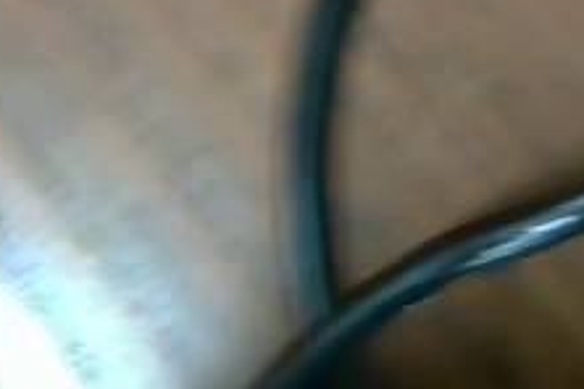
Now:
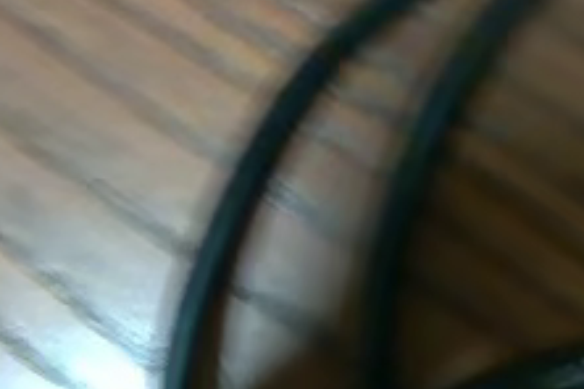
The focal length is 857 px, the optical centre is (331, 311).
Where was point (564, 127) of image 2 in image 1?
out of view
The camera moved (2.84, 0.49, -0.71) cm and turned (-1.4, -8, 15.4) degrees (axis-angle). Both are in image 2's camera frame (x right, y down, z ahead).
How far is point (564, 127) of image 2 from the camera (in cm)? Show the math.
Same point in image 1: out of view, so can't triangulate
Depth ≈ 9.7 cm
